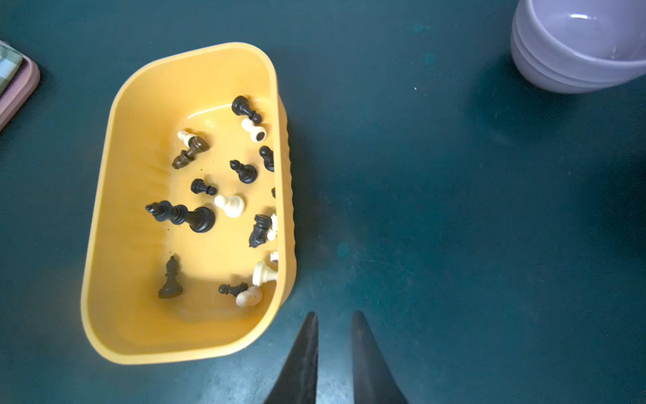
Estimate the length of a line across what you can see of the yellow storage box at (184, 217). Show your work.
True size ≈ 25.4 cm
Opposite edges: (176, 55), (192, 359)
Size in the image = sqrt((192 - 176)^2 + (359 - 55)^2) = 304 px
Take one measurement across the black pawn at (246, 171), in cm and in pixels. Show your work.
True size ≈ 2.8 cm
Opposite edges: (237, 160), (253, 181)
Size in the image = sqrt((253 - 237)^2 + (181 - 160)^2) = 26 px
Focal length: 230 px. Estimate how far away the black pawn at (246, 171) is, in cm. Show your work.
Distance from the camera = focal length * true size / size in the image = 230 * 2.8 / 26 = 24.8 cm
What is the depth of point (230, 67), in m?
0.241
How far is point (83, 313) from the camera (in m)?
0.172
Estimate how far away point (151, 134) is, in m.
0.251
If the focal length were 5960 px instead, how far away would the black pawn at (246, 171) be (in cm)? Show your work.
Distance from the camera = focal length * true size / size in the image = 5960 * 2.8 / 26 = 641.8 cm
